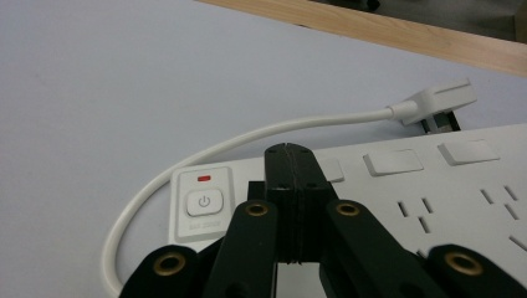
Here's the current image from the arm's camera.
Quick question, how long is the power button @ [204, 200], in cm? About 1.8 cm, I think.
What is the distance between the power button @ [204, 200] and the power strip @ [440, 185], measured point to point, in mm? Around 120 mm.
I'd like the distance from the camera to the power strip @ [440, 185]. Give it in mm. It's 137 mm away.
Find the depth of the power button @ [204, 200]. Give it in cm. 13.4 cm or so.
